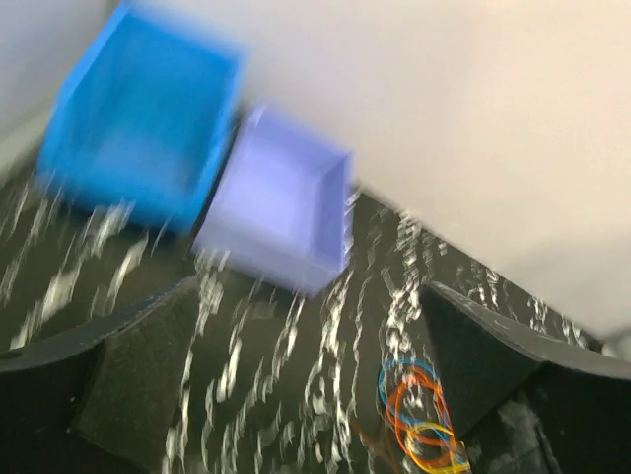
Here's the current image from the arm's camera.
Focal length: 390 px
(1) What lateral direction should the gripper take to retreat from the purple bin seen at (279, 216)?
Options: left | right
Solution: right
(2) Would shifting the bright blue bin seen at (139, 132) to the right be the way to align it with the stationary gripper?
Options: No | Yes
Solution: Yes
(3) If the robot picked up the purple bin seen at (279, 216) and carried it over to the bright blue bin seen at (139, 132), would it move up or down in the image?
Options: up | down
Solution: up
(4) Would a 20 cm forward shift leave the gripper's fingertips short of the purple bin seen at (279, 216)?
Options: Yes | No
Solution: Yes
(5) Does pushing the gripper 48 cm ahead make its fingertips undershoot the bright blue bin seen at (139, 132)?
Options: No | Yes
Solution: No
